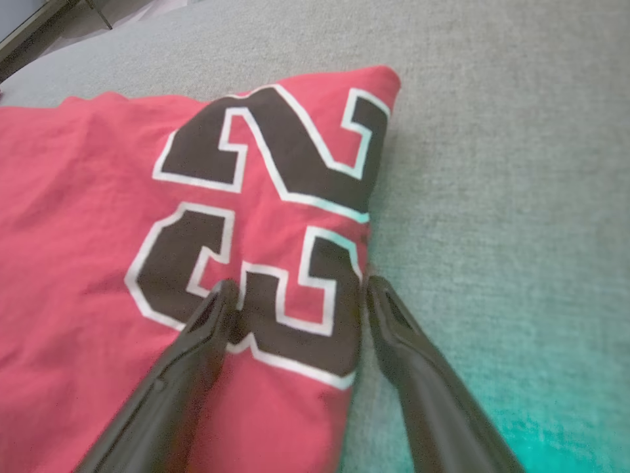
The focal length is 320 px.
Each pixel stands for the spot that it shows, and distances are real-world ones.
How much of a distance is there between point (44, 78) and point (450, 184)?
39.9cm

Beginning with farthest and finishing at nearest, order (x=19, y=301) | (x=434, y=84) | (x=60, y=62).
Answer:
(x=60, y=62) > (x=434, y=84) > (x=19, y=301)

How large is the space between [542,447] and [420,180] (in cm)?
7.9

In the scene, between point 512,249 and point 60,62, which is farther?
point 60,62

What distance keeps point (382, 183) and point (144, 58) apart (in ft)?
0.76

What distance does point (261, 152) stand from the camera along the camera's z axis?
0.10 meters

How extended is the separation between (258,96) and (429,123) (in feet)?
0.20

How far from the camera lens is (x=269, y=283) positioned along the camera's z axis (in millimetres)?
94

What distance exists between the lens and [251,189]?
4.00 inches

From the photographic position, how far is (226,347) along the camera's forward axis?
9.1 cm

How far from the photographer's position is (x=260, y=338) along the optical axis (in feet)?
0.30

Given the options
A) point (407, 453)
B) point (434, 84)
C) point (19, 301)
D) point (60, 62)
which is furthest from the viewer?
point (60, 62)

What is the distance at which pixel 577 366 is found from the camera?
0.07m

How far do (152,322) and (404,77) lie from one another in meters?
0.14

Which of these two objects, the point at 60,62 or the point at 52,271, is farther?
the point at 60,62

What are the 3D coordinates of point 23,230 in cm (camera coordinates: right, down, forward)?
(-10.1, -0.2, 10.5)

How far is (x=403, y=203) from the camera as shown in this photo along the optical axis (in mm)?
109

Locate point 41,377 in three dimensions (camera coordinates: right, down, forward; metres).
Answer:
(-0.082, 0.042, 0.087)

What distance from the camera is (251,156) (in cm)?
10.3

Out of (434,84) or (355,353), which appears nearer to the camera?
(355,353)

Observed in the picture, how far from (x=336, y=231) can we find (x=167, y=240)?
2.16 inches

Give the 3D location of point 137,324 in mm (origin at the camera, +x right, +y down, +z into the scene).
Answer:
(-53, 26, 92)

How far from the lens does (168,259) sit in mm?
101
